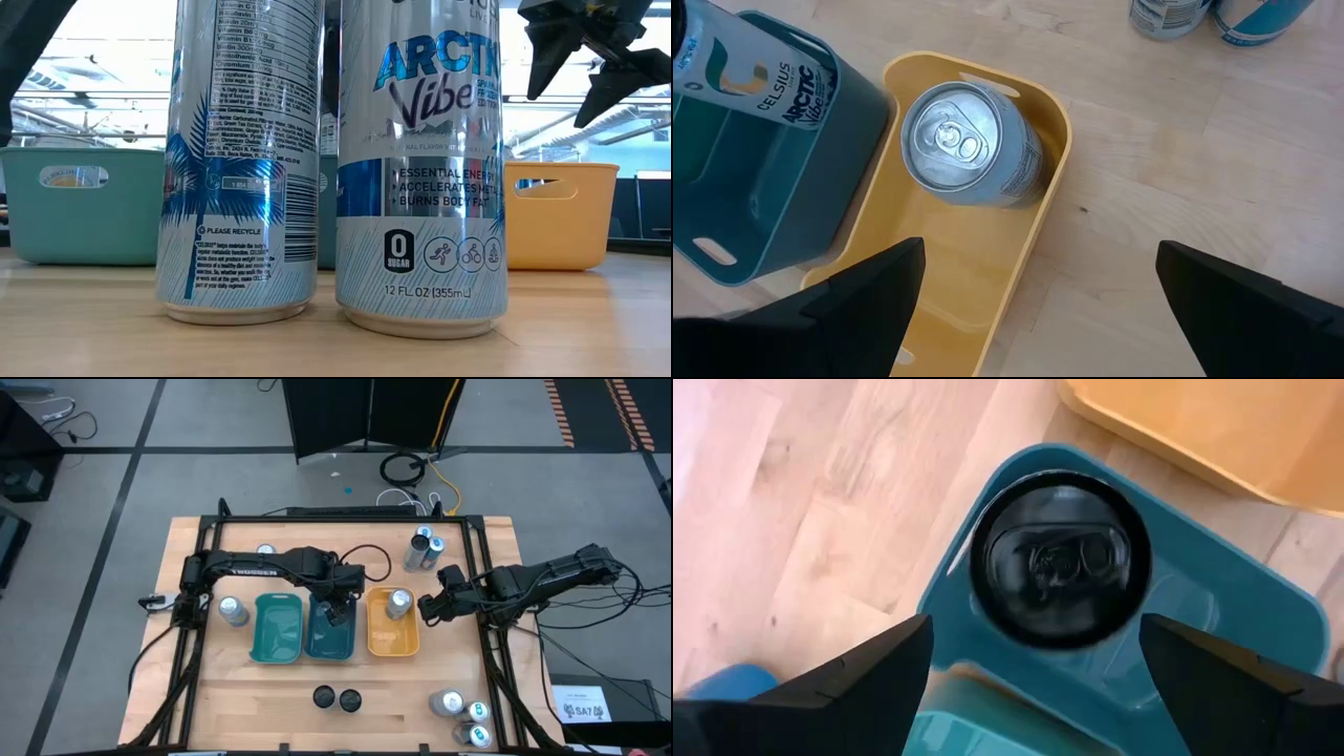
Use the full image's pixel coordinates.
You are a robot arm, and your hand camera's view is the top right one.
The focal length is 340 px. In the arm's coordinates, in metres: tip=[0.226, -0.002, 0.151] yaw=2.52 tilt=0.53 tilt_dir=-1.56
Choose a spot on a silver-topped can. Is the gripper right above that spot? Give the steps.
Silver-topped can: at (970, 143)
Going straight down, the gripper lands at: (1091, 226)
Error right in the picture ≈ -0.044 m
Error up in the picture ≈ 0.043 m
Picture right, in the arm's axes = (cos(yaw), sin(yaw)) = (cos(2.52), sin(2.52)) = (-0.813, 0.582)
Picture up, in the arm's axes = (-sin(yaw), cos(yaw)) = (-0.582, -0.813)
Move = error right × picture right + error up × picture up = -0.044 × (-0.813, 0.582) + 0.043 × (-0.582, -0.813) = (0.011, -0.061) m
Goal = tip + move = (0.226, -0.002) + (0.011, -0.061) = (0.237, -0.063) m
Length of the move = √(0.011² + (-0.061)²) = 0.062 m
Lined up (within 0.02 m)? 0.062 ≥ 0.02, so no
